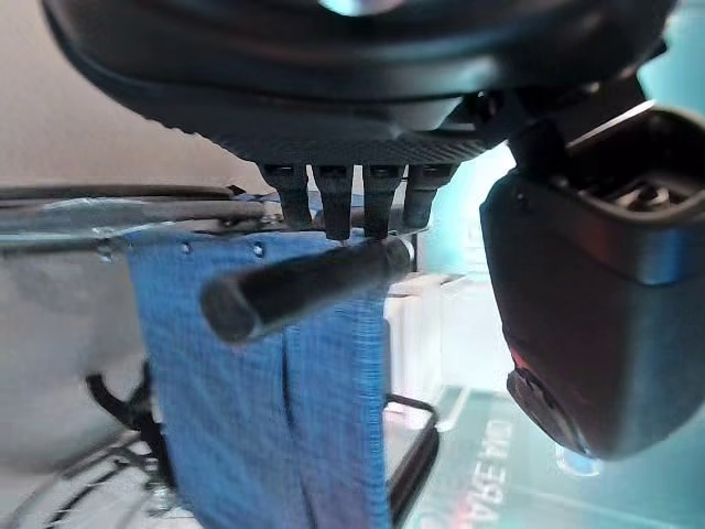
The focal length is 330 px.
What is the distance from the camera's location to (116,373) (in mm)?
747

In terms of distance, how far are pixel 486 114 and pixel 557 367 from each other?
0.162ft

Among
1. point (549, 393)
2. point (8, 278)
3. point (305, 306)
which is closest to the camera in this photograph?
point (549, 393)

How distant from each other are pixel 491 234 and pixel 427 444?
2.120 ft

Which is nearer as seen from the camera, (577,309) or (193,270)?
(577,309)

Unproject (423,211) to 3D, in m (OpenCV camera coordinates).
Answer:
(0.023, -0.026, 0.141)

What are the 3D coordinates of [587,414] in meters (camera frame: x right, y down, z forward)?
(0.042, 0.027, 0.062)

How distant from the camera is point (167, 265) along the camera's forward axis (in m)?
0.382

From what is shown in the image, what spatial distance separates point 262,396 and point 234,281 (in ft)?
0.819

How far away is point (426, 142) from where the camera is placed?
6.9cm

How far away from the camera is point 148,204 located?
1.276ft

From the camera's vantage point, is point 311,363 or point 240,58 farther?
point 311,363

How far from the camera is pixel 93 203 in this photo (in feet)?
1.190

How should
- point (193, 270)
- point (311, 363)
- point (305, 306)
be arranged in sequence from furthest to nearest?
point (193, 270), point (311, 363), point (305, 306)

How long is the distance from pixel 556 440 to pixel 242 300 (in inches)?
3.70

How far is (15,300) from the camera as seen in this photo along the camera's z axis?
0.595 m

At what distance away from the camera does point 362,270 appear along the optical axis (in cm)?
14.6

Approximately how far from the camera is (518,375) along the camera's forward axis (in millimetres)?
81

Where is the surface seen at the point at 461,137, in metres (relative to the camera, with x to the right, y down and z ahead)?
(0.018, -0.027, 0.065)

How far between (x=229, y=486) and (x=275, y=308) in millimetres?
397

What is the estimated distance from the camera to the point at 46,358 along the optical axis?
637 millimetres

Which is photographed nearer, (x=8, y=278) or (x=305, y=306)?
(x=305, y=306)

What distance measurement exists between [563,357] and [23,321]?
2.860ft
